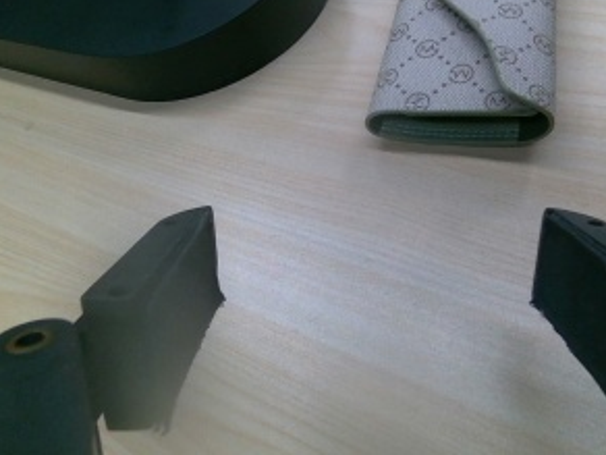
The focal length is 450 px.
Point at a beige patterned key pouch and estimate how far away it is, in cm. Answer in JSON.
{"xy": [472, 44], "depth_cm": 16.2}
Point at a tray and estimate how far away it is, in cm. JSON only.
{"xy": [156, 75], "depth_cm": 20.6}
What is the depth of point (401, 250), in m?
0.153
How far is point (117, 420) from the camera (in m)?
0.068
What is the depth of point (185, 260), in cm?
8.0
